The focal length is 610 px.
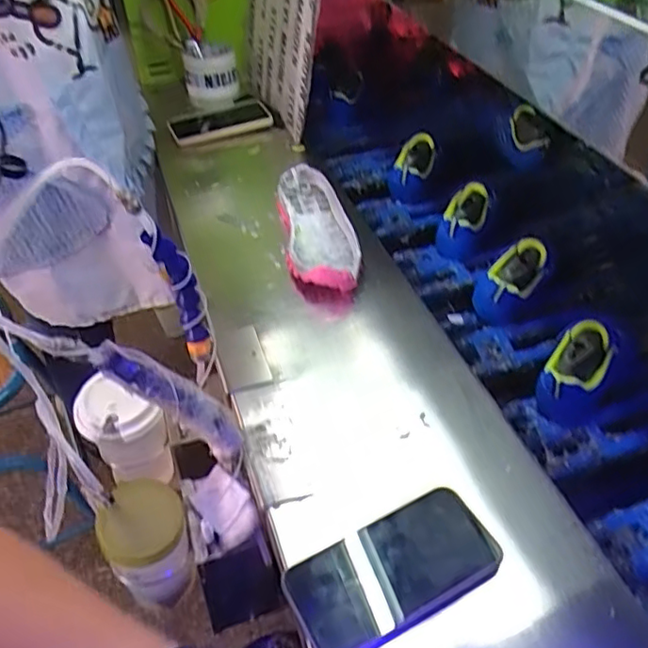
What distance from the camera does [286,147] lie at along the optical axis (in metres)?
1.077

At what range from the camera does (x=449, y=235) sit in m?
0.824

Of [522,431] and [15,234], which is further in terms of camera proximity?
[15,234]

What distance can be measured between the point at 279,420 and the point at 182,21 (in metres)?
0.901

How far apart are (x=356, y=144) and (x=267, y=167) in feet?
0.644

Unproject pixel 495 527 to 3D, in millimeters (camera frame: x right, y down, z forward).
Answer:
(149, 177, 533)

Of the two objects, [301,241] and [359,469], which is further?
[301,241]

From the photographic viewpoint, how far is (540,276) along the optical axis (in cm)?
73.4

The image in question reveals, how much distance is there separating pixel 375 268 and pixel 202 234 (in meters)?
0.489

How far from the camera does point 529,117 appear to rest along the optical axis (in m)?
1.033

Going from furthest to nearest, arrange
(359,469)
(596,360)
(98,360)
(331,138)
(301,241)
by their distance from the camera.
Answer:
(331,138) → (301,241) → (596,360) → (359,469) → (98,360)

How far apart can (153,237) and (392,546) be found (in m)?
0.352

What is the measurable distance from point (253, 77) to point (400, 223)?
51.7 cm

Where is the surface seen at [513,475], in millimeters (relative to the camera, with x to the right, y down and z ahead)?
(171, 136, 553)

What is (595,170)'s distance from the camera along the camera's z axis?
40.85 inches

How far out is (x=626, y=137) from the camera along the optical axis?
1.218 m

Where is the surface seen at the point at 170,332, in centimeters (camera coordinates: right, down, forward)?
(-46.9, 2.4, 186.7)

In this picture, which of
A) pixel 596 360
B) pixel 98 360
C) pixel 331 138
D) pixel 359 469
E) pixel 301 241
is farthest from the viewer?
pixel 331 138

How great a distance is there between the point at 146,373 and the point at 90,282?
0.530 m

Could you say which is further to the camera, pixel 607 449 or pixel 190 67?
pixel 190 67

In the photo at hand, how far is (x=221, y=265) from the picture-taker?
46.95 inches

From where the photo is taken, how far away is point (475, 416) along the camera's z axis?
595 millimetres

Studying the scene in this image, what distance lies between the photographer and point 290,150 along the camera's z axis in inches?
42.29
